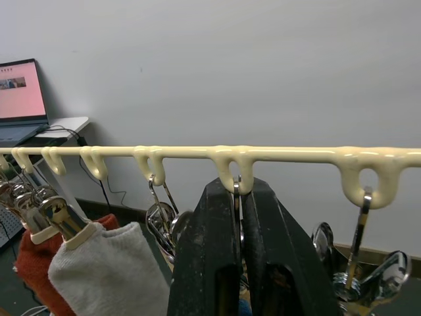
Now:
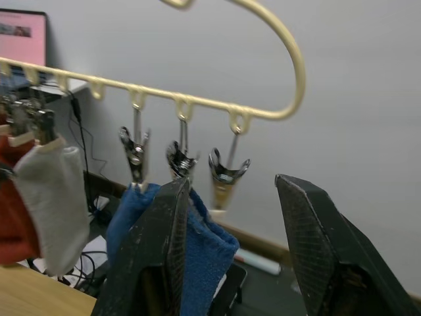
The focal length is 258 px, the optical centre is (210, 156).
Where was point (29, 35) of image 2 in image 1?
[24, 85]
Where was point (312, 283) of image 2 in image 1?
on the gripper
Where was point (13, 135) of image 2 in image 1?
moved
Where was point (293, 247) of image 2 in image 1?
on the gripper
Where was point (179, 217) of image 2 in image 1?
on the gripper
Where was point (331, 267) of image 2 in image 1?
on the gripper
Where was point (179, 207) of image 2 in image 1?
on the gripper
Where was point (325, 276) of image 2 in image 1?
on the gripper
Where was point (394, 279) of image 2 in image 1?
on the gripper
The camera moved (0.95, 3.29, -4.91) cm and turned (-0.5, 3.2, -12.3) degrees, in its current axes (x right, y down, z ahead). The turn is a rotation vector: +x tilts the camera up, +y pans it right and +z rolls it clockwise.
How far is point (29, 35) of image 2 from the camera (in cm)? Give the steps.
Match in image 1: (24, 85)
Lens distortion: too large to triangulate
Depth: about 94.0 cm
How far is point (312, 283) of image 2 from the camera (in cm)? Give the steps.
Match in image 1: it moves with the camera, so can't triangulate
Depth: about 7.0 cm
